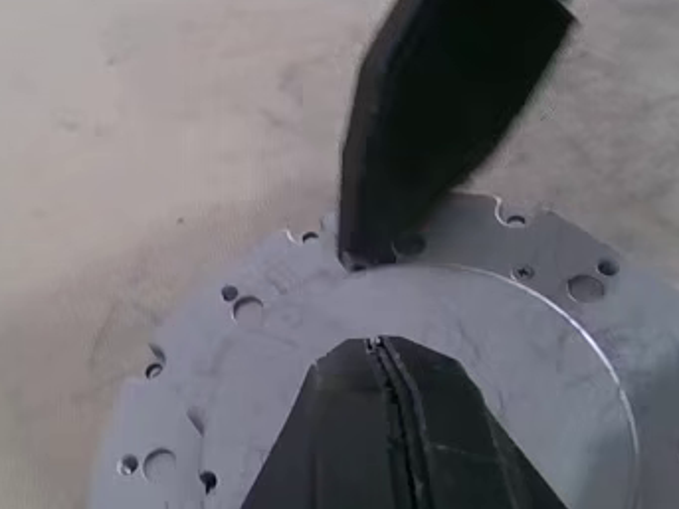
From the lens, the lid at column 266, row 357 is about 11.8 centimeters away.
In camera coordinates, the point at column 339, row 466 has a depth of 6.7 centimeters.
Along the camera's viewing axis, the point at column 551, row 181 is 16.0 centimeters out.
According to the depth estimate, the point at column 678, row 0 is 18.9 centimeters from the camera.
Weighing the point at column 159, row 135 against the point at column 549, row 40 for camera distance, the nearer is the point at column 549, row 40.
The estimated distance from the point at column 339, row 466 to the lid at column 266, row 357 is 5.2 centimeters.
